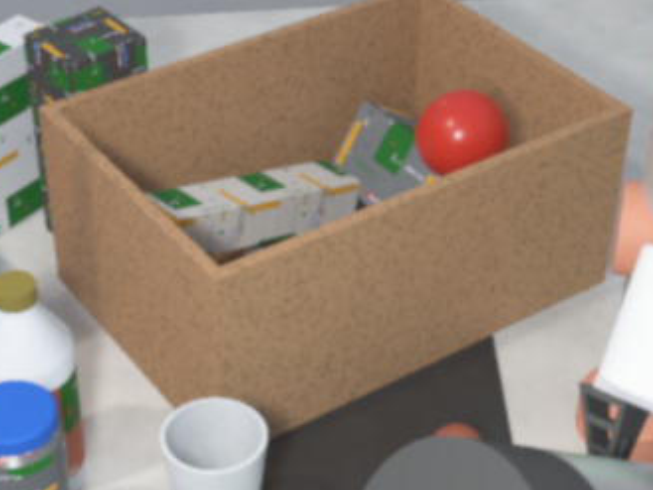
Distance of the surface at (213,306) from the lens?
1: 1907 mm
2: 1003 mm
Answer: 2
Give me the depth of the surface at (167,40).
1: 800 mm
2: 6226 mm
3: 1586 mm
4: 3142 mm
Answer: 3
Depth-wise, the jar at (20,481) or the surface at (82,171): which comes first?
1: the surface at (82,171)
2: the jar at (20,481)
Answer: 2
Give me the range from the camera to the surface at (354,201).
1: 1294 mm
2: 2230 mm
Answer: 1
